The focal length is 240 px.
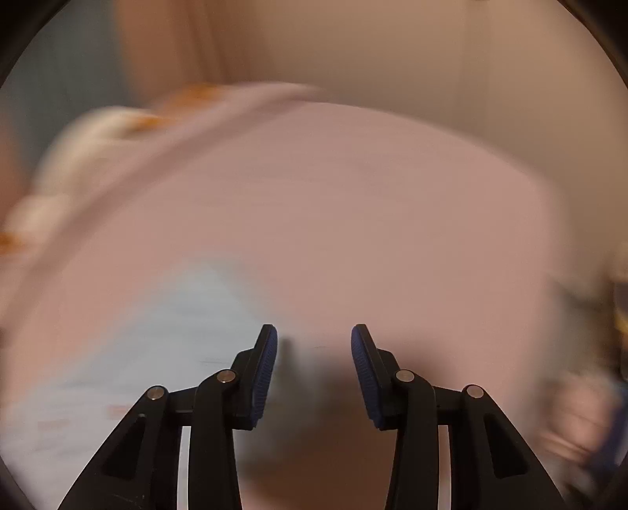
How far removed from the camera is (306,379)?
0.106 meters

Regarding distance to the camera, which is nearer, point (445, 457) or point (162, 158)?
point (445, 457)

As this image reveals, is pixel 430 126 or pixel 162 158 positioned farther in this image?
pixel 162 158

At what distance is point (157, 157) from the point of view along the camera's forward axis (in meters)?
0.385

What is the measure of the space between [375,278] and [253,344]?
2.94 inches

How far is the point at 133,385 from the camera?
109 mm

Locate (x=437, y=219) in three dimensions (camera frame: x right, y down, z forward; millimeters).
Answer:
(87, -35, 154)

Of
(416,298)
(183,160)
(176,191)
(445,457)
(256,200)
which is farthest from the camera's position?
(183,160)

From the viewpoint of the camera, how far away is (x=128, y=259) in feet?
0.627

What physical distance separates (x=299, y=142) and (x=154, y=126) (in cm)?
39.4

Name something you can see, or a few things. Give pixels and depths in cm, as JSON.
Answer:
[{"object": "pants", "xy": [157, 334], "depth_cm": 13.2}]

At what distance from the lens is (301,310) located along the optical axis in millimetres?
128

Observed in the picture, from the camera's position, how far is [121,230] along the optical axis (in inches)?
9.23

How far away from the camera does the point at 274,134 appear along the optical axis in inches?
11.76

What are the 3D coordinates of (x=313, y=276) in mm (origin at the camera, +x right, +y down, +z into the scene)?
(0, 5, 140)

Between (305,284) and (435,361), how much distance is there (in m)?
0.081

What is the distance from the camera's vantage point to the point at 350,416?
92 mm
